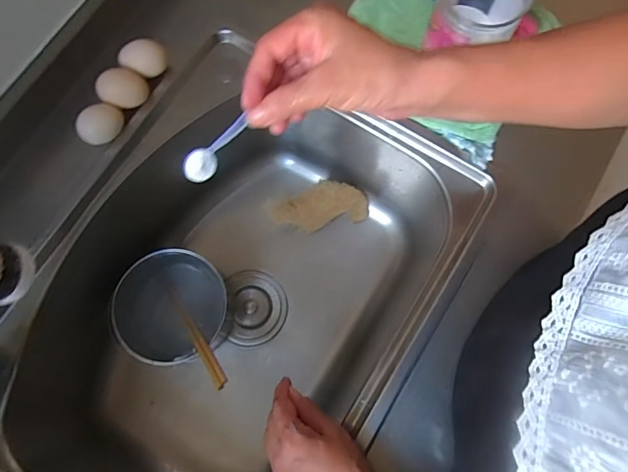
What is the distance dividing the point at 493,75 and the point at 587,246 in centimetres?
13.3

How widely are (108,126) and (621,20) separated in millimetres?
476

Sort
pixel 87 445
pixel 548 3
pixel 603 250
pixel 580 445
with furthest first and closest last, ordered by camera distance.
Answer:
pixel 548 3 > pixel 87 445 > pixel 603 250 > pixel 580 445

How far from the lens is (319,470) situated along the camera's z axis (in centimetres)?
37.9

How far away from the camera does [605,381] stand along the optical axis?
181 millimetres

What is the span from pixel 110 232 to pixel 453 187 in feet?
1.527

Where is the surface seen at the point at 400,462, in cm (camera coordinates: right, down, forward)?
(9.5, 24.9, 48.0)

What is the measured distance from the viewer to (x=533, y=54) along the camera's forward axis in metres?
0.289

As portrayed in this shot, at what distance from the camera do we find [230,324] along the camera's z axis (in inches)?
25.56

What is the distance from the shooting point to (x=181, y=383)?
2.143ft

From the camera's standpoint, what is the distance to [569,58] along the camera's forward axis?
0.946 feet

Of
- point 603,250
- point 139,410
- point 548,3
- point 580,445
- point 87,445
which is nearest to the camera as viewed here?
point 580,445

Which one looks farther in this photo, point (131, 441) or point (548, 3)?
point (548, 3)

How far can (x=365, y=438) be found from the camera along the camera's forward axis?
42.4 centimetres

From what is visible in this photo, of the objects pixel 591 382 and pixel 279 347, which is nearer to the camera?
pixel 591 382

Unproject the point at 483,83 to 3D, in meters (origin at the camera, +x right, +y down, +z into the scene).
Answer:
(0.115, -0.103, 0.295)

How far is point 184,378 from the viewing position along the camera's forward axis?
659 millimetres

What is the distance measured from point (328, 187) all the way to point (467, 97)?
1.124ft

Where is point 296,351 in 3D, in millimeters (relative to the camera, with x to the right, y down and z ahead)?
(-25, 166, 626)

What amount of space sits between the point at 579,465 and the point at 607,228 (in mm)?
117

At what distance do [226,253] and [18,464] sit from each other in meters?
0.359

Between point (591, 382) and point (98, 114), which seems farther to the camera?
point (98, 114)

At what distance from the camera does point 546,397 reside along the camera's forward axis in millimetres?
201
